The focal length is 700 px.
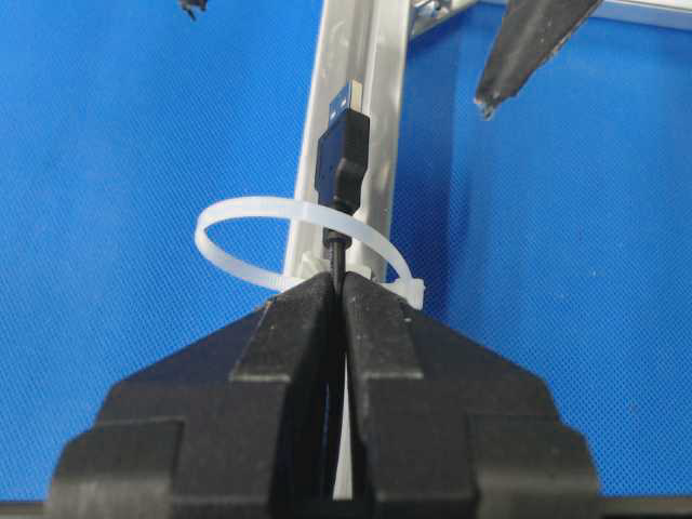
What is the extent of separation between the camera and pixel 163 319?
21.4cm

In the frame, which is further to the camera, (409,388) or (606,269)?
(606,269)

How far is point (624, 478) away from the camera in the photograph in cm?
20.6

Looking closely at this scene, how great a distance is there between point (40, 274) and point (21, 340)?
2.1cm

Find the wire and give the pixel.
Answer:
[343,162]

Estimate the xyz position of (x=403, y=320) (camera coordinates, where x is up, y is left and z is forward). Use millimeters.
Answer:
(-8, -10, 114)

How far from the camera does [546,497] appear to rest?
2.61 inches

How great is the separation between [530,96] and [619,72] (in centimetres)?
3.9

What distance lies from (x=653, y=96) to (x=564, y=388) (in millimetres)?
123

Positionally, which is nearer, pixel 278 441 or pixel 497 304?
pixel 278 441

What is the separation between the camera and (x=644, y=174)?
0.250 m

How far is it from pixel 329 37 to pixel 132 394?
0.174 m

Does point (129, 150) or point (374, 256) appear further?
point (129, 150)

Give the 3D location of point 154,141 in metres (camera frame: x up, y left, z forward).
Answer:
(0.044, 0.064, 0.239)

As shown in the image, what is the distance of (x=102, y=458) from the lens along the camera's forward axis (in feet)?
0.223

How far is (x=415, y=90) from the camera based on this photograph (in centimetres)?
25.7

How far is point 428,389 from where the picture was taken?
0.082m

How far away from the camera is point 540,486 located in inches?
2.63
